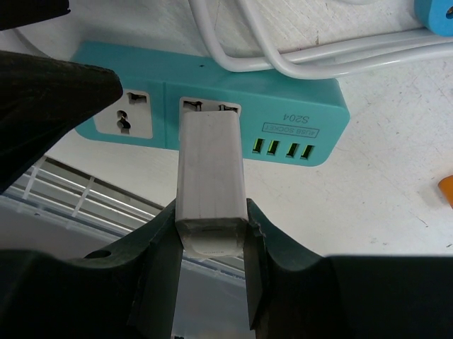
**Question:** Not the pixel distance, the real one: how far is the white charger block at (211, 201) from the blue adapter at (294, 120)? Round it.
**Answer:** 8 centimeters

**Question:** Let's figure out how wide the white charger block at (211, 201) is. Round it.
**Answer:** 3 centimeters

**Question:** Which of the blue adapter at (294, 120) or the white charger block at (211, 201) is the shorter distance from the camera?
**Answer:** The white charger block

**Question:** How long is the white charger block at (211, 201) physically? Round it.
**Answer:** 7 centimeters

